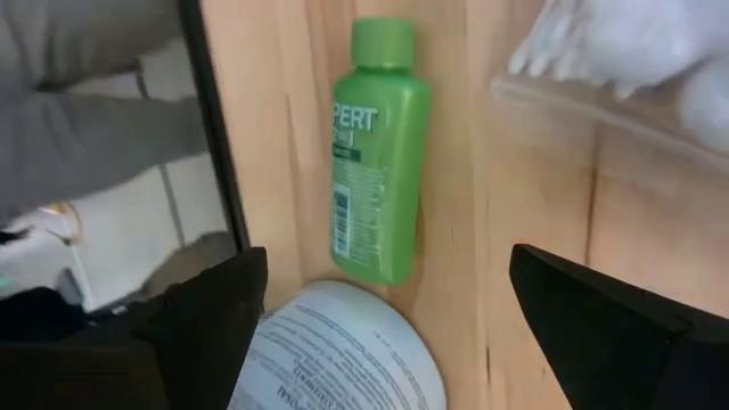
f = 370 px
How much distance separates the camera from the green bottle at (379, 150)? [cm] 12.7 cm.
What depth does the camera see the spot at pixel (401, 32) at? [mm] 122 mm.
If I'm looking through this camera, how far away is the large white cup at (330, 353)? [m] 0.158 m.
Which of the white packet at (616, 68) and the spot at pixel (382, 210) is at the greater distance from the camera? The spot at pixel (382, 210).
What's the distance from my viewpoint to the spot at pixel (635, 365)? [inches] 2.7 in.
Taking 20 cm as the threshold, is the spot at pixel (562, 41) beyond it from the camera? No.
